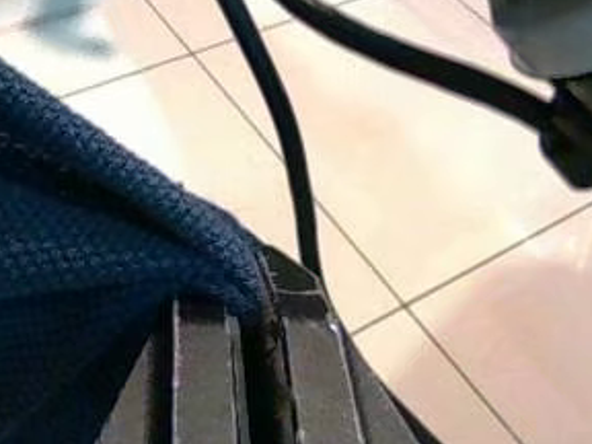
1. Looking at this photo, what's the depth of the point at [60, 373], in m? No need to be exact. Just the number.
0.10
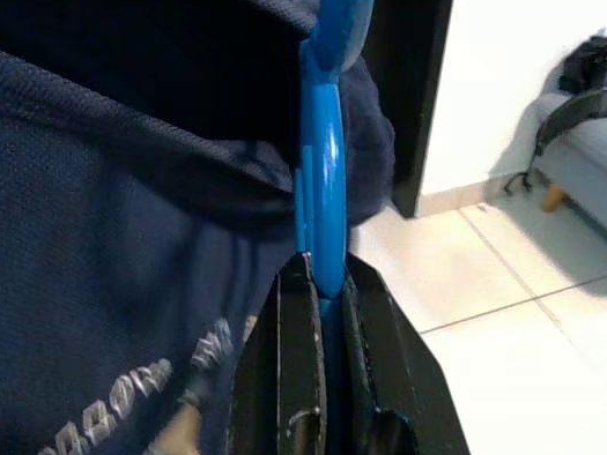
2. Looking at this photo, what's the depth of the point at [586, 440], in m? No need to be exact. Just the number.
0.87
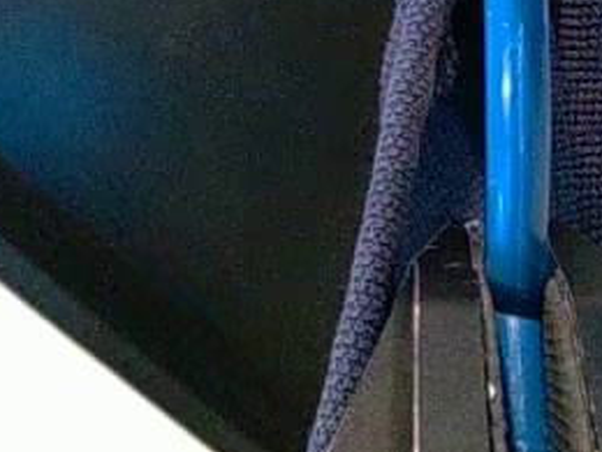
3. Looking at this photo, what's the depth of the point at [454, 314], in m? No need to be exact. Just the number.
0.08
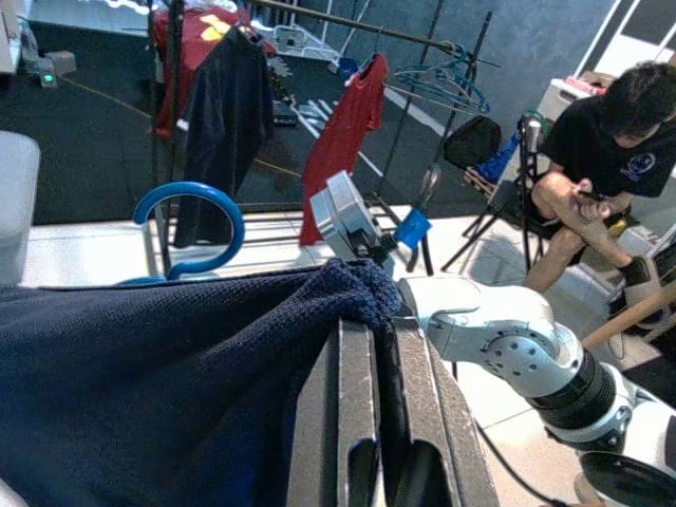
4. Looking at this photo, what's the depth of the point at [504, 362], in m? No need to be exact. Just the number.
0.30
